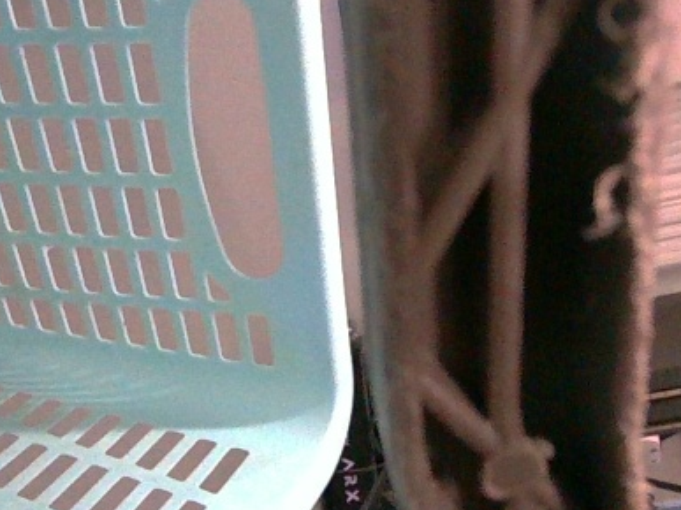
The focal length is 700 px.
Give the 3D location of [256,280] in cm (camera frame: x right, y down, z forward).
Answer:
(-3.2, 1.0, 27.9)

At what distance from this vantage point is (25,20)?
28.1 centimetres

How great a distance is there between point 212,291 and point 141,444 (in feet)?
0.215

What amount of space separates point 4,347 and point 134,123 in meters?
0.136

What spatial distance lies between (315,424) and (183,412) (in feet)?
0.188

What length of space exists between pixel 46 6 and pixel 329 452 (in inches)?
7.66

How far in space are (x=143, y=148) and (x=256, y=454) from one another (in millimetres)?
125

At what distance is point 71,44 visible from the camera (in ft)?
0.890

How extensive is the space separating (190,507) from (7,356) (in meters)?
0.136

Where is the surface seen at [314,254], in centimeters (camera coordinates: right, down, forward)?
(-0.9, 0.0, 25.9)

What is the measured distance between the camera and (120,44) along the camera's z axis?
0.864 ft

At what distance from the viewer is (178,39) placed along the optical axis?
0.248 m

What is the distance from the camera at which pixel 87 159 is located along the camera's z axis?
0.291 metres

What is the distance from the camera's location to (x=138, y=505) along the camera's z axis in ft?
0.852

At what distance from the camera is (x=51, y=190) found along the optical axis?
0.302 meters

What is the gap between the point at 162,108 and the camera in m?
0.266

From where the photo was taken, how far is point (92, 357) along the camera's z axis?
1.064 feet

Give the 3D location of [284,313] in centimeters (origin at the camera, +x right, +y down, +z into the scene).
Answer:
(-2.1, 2.3, 27.8)
